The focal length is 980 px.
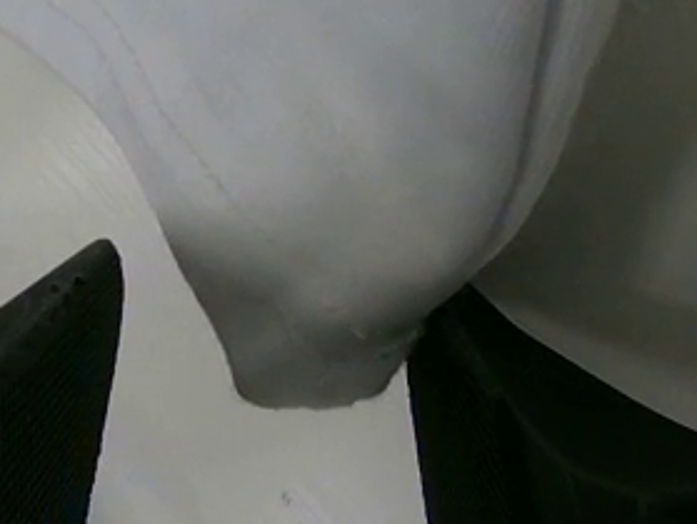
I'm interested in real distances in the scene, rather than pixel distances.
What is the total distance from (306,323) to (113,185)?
7.8 cm

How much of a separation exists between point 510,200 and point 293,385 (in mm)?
48

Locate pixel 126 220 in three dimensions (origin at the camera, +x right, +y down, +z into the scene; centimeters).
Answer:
(-4.7, -0.9, 20.6)

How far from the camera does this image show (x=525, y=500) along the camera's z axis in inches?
2.81

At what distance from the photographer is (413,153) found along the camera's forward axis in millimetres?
122

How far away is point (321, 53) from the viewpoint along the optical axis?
0.125 meters

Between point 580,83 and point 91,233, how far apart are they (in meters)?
0.142

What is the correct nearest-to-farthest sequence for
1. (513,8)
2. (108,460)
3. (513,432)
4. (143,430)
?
(513,432) → (513,8) → (143,430) → (108,460)

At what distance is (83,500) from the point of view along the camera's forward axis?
126 mm

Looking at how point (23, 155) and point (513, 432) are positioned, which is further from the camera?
point (23, 155)

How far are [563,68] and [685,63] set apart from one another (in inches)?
0.51

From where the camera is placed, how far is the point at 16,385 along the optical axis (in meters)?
0.095

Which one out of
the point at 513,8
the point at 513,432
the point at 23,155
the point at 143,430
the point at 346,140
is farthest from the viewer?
the point at 143,430

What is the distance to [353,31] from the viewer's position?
4.73 inches

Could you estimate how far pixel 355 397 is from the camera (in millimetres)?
153

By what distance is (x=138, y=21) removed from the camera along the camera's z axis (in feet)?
0.491

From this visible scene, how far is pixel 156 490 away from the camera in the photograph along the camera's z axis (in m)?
0.289

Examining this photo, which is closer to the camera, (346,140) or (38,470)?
(38,470)

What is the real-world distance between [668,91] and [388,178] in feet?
0.121

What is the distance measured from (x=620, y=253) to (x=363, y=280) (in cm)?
3.3

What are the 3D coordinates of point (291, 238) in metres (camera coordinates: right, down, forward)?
(-0.008, -0.003, 0.136)

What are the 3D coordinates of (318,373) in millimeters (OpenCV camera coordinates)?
(-5, 16, 147)

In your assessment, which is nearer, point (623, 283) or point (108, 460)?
point (623, 283)
